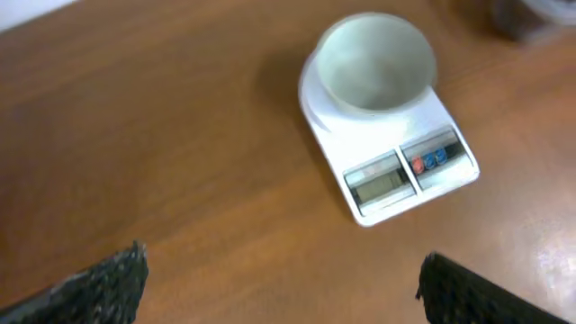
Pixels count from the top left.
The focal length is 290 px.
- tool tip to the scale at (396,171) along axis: 0.221 metres
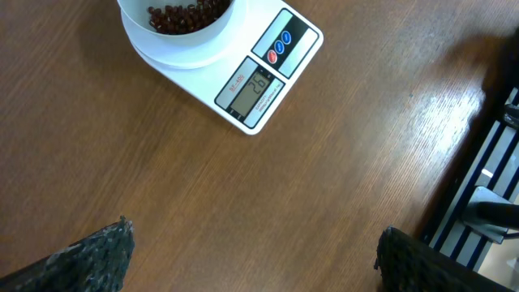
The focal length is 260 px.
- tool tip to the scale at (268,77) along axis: 0.241 metres
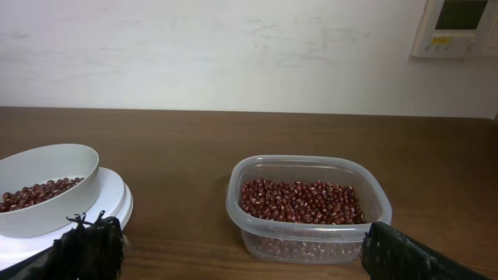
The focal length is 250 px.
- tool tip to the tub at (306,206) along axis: 0.158 metres
